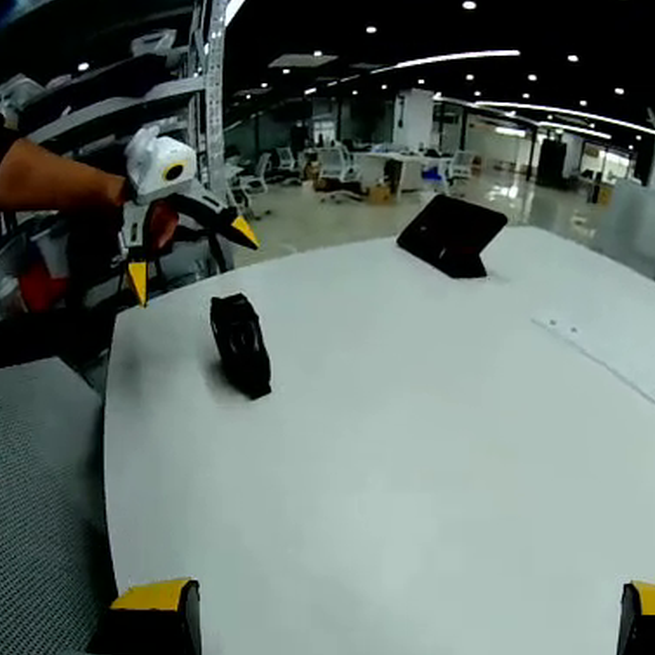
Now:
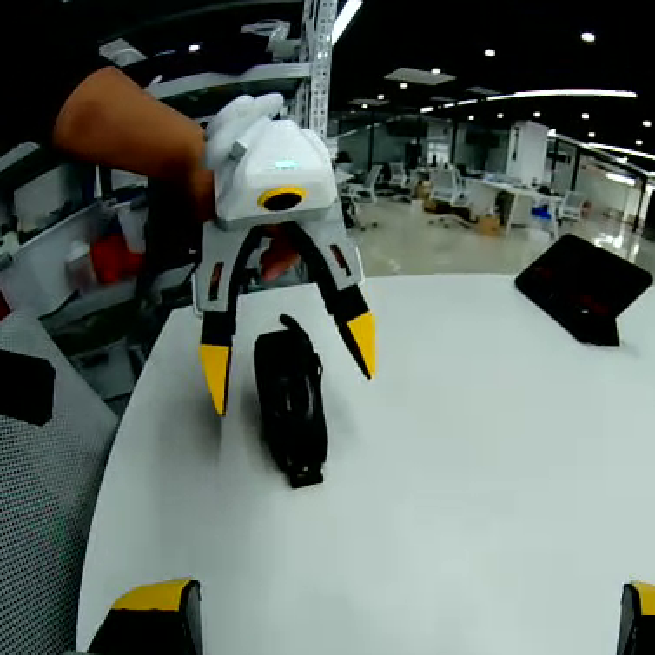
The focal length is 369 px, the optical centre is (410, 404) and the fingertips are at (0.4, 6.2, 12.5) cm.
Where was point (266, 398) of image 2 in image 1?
[223, 338]
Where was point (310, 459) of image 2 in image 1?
[258, 379]
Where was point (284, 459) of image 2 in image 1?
[240, 384]
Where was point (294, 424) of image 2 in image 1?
[246, 355]
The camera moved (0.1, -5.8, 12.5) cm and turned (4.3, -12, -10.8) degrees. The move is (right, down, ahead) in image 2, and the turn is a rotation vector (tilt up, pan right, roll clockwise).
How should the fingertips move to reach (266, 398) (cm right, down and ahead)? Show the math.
In image 1: (223, 338)
Lens distortion: too large to triangulate
Depth ≈ 24.8 cm
Right of the camera ≈ -10.2 cm
Down from the camera ≈ -0.4 cm
Offset = (right, down, depth) − fingertips = (-10.2, -0.4, 24.8) − (0.4, 6.2, 12.5) = (-10.6, -6.6, 12.3) cm
Between the fingers? no
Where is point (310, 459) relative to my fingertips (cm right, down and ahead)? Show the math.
In image 1: (258, 379)
Lens distortion: too large to triangulate
Depth ≈ 25.5 cm
Right of the camera ≈ -7.2 cm
Down from the camera ≈ 4.0 cm
Offset = (right, down, depth) − fingertips = (-7.2, 4.0, 25.5) − (0.4, 6.2, 12.5) = (-7.6, -2.2, 13.0) cm
Between the fingers? no
